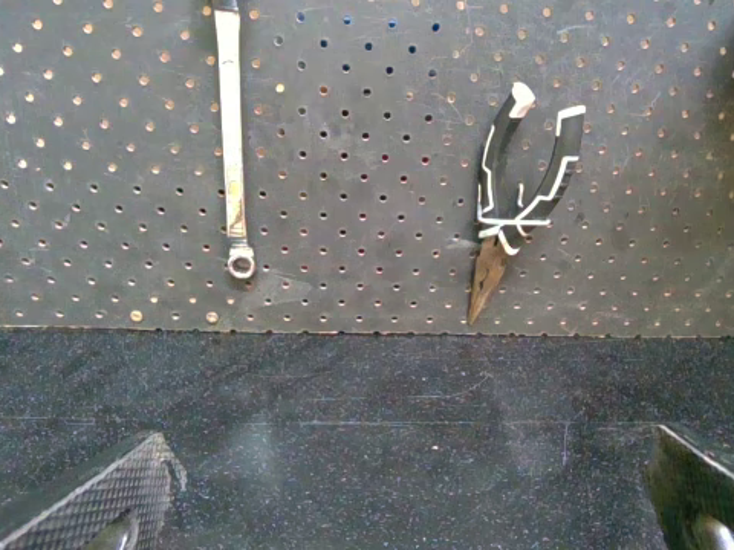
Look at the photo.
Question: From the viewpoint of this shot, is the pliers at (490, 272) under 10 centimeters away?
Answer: No

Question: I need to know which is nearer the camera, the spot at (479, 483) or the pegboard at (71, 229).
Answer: The spot at (479, 483)

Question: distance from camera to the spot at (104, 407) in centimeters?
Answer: 30.3 centimeters

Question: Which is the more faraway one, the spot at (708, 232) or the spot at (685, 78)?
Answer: The spot at (708, 232)

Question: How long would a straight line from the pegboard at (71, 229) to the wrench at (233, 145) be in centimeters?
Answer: 12.4 centimeters

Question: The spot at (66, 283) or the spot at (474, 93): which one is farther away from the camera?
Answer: The spot at (66, 283)

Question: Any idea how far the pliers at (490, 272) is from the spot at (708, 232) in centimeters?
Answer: 16.3 centimeters

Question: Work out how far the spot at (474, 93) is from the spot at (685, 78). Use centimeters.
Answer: 13.5 centimeters

